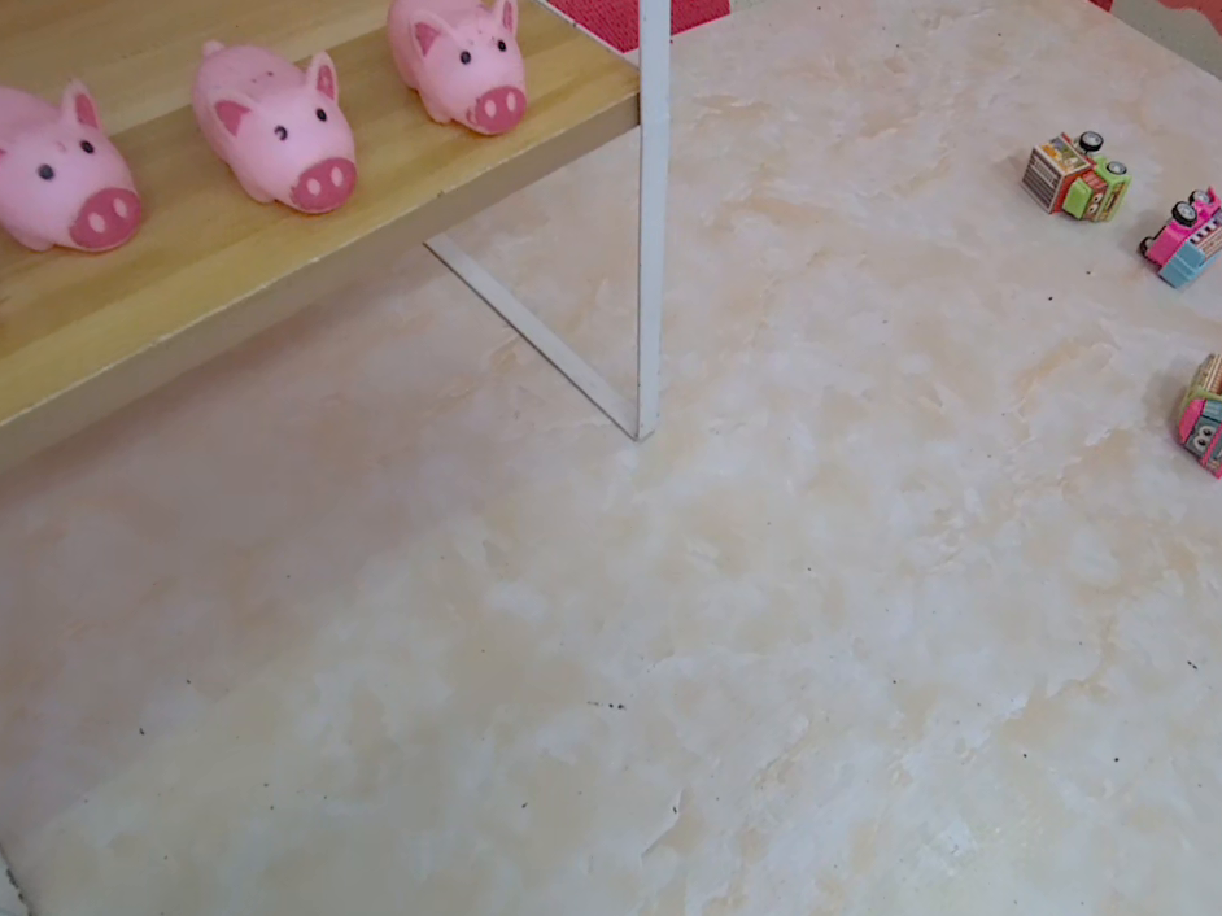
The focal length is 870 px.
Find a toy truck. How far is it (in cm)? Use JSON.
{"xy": [1070, 178], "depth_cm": 50.1}
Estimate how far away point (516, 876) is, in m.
0.300
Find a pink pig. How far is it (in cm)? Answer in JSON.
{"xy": [33, 161], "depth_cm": 20.0}
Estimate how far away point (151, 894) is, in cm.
29.0
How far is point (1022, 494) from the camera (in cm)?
40.4
